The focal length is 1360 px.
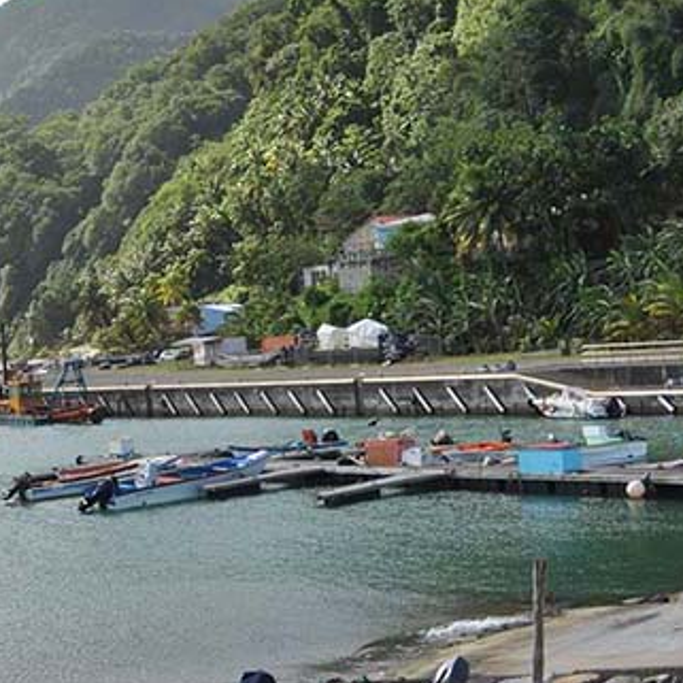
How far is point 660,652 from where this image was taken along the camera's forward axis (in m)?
18.5

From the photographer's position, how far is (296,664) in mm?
23843

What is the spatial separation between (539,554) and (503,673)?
543 inches

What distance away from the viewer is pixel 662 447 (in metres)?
51.6

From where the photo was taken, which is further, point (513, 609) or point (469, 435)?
point (469, 435)

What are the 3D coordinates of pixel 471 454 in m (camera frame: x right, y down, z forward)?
(4.56, 3.96, 47.52)

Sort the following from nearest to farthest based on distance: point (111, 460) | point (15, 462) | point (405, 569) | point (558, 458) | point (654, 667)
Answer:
1. point (654, 667)
2. point (405, 569)
3. point (558, 458)
4. point (111, 460)
5. point (15, 462)

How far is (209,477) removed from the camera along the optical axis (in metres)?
50.6

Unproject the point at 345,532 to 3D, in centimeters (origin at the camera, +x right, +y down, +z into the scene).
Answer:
(12, 548, 3867)

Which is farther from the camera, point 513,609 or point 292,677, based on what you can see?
point 513,609

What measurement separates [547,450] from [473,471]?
296cm

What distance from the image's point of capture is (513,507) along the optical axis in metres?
40.9

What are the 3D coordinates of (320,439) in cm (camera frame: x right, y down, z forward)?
(-96, 445, 6154)

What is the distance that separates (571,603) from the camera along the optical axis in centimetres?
2715

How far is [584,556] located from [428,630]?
7.88 meters

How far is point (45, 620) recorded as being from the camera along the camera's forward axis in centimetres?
3080

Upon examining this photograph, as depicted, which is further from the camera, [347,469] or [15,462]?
[15,462]

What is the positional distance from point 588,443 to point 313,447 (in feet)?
45.3

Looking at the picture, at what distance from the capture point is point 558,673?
17952mm

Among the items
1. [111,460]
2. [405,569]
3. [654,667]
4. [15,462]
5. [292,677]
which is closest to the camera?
[654,667]

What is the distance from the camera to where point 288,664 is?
23.9 metres

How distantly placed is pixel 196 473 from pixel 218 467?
108cm

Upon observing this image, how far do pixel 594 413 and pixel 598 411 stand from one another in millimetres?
221
